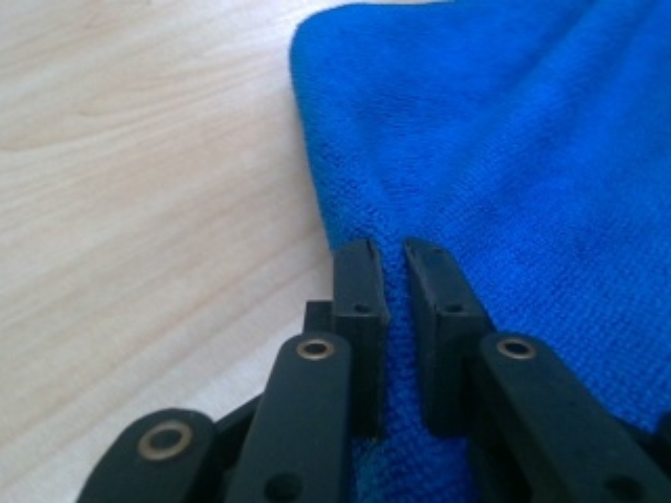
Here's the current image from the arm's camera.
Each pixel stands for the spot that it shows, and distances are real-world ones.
**What is the distance between the spot at pixel (395, 229) and the spot at pixel (288, 235), measured point to point? Answer in a sentence.**
That's roughly 4.5 centimetres.

**For this image, determine the depth of the spot at pixel (529, 28). Answer in a sentence.**
The spot at pixel (529, 28) sits about 19.6 centimetres away.

**Is the camera more than 19 centimetres away from the spot at pixel (395, 229)?**
no

**Which lies at the greater depth: the spot at pixel (99, 28) or the spot at pixel (422, 189)? Answer in a sentence.**
That would be the spot at pixel (99, 28).

**How far does the camera sit from the spot at pixel (103, 219)? Tell me briefly.**
Roughly 15.6 centimetres.

**So how far away from us is the spot at pixel (288, 235) in this picture? Tell me briefly.**
15.2 centimetres, roughly.

**Quick check: how far is the spot at pixel (103, 219) from the spot at pixel (529, 28)? Tell me briefly.**
Just about 18.9 centimetres.

**What's the camera's distance to the spot at pixel (640, 219)? Answer in a sentence.**
I'd say 13.1 centimetres.

